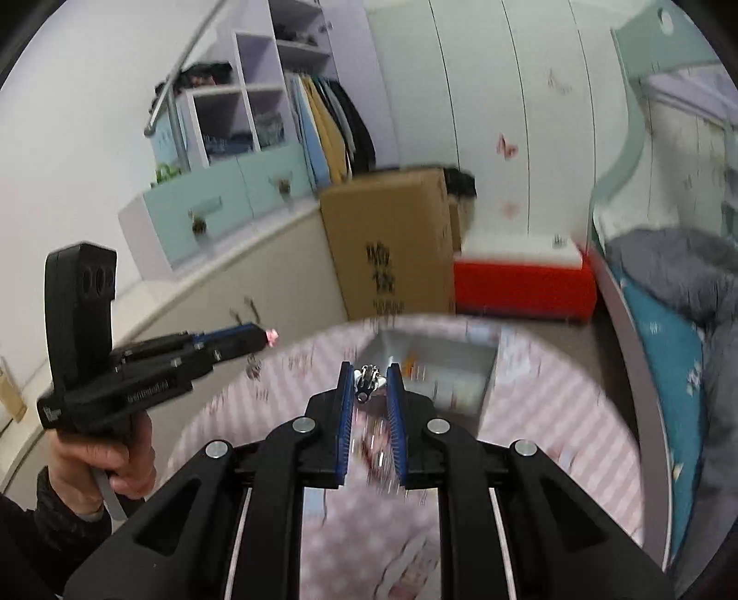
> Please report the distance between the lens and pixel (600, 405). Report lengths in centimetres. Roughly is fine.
23 centimetres.
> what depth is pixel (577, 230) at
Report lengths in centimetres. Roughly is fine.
124 centimetres.
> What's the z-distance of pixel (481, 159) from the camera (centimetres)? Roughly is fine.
131 centimetres.
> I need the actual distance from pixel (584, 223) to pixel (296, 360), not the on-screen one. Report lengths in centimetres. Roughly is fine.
161 centimetres.
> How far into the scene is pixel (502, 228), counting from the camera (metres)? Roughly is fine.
1.47 metres.
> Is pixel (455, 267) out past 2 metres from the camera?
No.
